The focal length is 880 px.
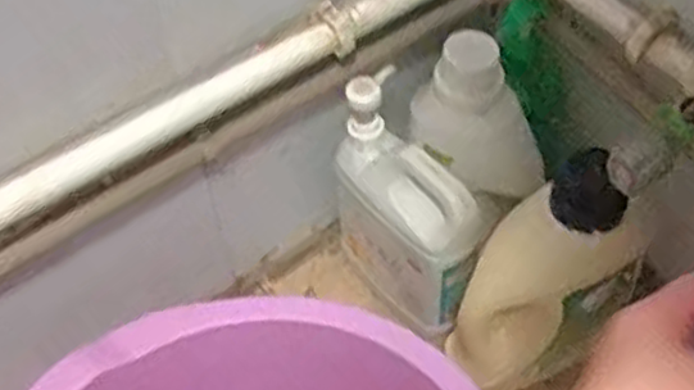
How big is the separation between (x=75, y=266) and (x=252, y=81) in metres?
0.201

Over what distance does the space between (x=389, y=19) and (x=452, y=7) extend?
0.233 feet

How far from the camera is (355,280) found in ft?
2.831

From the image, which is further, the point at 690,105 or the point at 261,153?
the point at 261,153

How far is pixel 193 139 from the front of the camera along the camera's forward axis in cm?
65.5

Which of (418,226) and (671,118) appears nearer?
(671,118)

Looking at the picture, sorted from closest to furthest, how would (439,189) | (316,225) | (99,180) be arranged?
(99,180) → (439,189) → (316,225)

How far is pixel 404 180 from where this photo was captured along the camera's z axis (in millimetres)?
702

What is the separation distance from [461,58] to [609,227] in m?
0.171

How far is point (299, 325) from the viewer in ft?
2.229

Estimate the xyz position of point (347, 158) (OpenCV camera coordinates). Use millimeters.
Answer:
(0, -31, 738)

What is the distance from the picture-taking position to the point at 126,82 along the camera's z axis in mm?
612

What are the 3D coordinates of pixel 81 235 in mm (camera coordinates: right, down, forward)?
(-194, 29, 665)

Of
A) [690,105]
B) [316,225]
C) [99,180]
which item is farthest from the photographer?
[316,225]

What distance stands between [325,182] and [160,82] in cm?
22.3

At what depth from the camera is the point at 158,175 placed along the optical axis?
66.0 centimetres

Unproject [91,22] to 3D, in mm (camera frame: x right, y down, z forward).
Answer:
(-164, -111, 579)

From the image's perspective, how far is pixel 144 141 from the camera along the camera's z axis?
616 mm

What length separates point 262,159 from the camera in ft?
2.431

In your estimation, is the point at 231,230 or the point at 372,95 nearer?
the point at 372,95

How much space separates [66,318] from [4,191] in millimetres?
183

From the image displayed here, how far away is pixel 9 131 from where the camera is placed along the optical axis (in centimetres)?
58.4

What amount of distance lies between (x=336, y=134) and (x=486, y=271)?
0.186m
